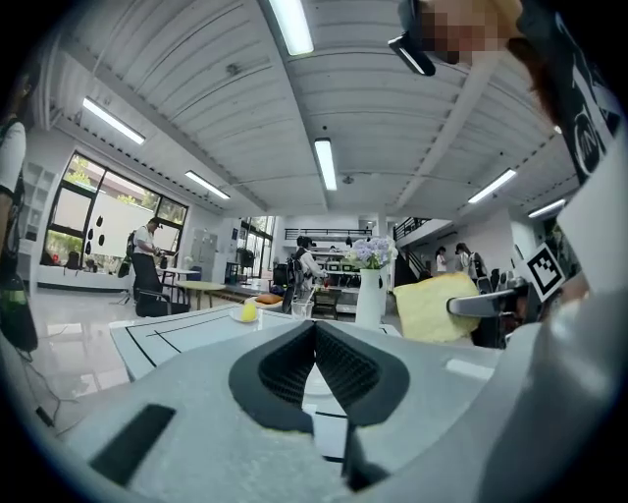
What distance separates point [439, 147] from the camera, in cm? Close to 153.9 cm.
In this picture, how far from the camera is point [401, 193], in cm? Estimated at 315.2 cm.
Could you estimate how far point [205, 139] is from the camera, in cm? Depth: 178.8 cm.
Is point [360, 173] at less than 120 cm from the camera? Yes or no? no
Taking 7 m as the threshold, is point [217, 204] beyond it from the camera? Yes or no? no
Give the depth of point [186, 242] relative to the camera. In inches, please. Maybe 133.4 in.
